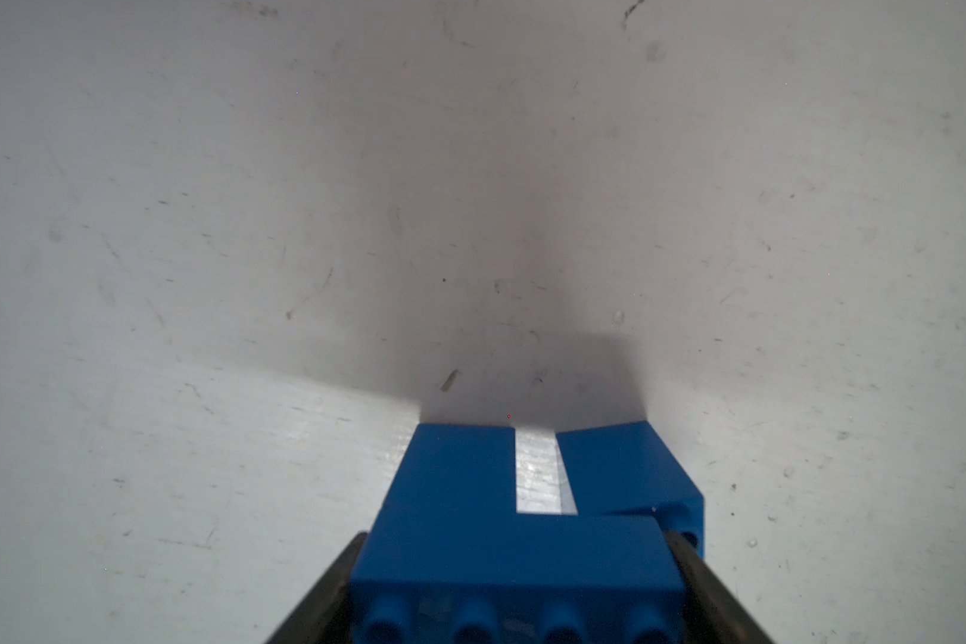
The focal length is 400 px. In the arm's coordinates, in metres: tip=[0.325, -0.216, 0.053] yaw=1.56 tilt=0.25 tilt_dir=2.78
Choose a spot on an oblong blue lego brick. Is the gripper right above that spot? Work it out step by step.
Oblong blue lego brick: at (513, 562)
Going straight down, the gripper lands at: (502, 455)
Gap right in the image ≈ -0.001 m
Gap up in the image ≈ 0.011 m, after correcting for the viewing angle (in raw pixels, the point is below the landing spot)
Image right, in the arm's axes = (cos(yaw), sin(yaw)) = (cos(1.56), sin(1.56)) = (0.011, 1.000)
Image up, in the arm's axes = (-sin(yaw), cos(yaw)) = (-1.000, 0.011)
Move = gap right * image right + gap up * image up = -0.001 * (0.011, 1.000) + 0.011 * (-1.000, 0.011) = (-0.011, -0.001) m
New position = tip + move = (0.325, -0.216) + (-0.011, -0.001) = (0.314, -0.217) m
Distance to move = sqrt((-0.011)^2 + (-0.001)^2) = 0.011 m
Lined up (within 0.02 m)? 0.011 < 0.02, so yes
